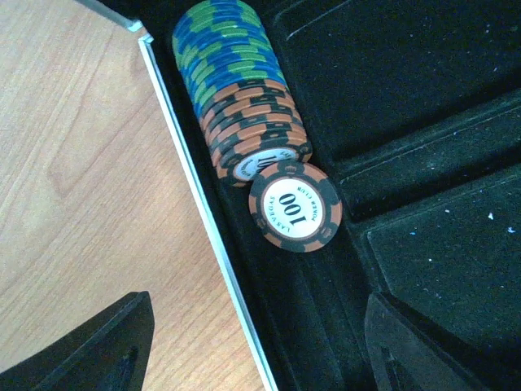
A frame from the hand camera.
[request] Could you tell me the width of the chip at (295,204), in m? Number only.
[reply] 0.035
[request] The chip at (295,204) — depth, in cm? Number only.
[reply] 12.8
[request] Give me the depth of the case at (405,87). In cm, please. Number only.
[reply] 13.6
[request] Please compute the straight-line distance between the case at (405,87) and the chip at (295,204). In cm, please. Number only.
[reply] 7.0
